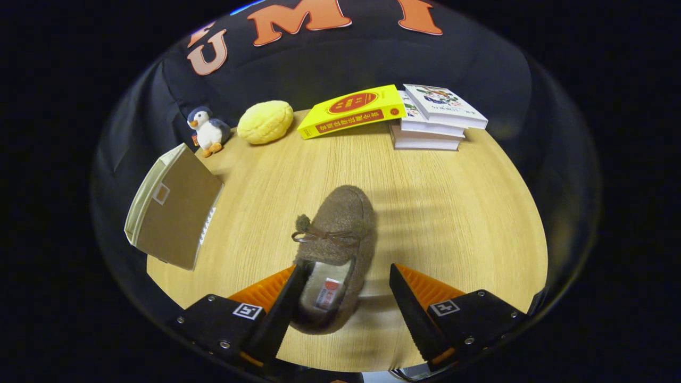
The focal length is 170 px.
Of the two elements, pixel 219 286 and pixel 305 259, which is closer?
pixel 305 259

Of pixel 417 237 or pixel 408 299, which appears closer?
pixel 408 299

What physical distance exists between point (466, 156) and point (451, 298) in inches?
14.81

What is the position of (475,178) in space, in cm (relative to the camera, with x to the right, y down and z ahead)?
(26.5, -4.6, 28.6)

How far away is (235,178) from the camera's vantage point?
395 millimetres

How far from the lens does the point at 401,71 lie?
426mm

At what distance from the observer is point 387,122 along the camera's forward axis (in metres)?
0.438

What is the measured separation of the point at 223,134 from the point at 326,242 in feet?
2.094

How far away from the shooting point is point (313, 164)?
0.375 m

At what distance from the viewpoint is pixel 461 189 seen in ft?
0.914

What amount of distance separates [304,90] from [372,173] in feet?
1.724

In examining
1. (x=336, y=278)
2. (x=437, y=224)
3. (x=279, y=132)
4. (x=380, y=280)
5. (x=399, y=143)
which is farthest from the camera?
(x=279, y=132)

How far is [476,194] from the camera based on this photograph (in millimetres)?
266

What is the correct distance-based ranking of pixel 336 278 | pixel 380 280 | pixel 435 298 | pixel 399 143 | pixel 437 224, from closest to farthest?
pixel 435 298
pixel 336 278
pixel 380 280
pixel 437 224
pixel 399 143

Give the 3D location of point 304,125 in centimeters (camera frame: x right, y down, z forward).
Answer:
(-10.9, -21.7, 40.7)

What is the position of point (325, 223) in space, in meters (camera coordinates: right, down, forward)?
(-0.024, 0.034, 0.203)

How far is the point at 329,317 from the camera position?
120 millimetres

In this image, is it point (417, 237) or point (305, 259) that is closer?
point (305, 259)

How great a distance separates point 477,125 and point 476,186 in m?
0.180

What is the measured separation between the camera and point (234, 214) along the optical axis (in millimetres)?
325

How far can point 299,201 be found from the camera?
322 mm

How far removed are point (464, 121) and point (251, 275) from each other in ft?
1.829

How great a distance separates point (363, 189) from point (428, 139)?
0.657ft
